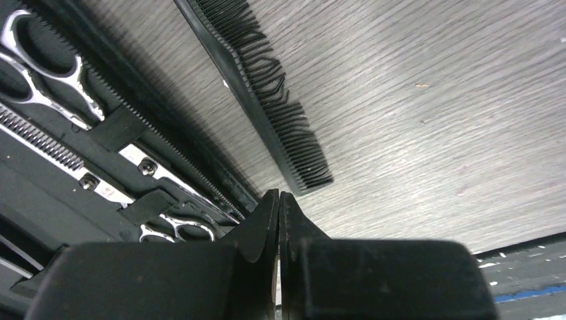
[INFO] forward gap from the gripper tips along the gripper's axis to the scissors located at (20, 61): 0.9 in.
[INFO] L/R offset from the jaws to the scissors located at (20, 61): Left 4.0 in.
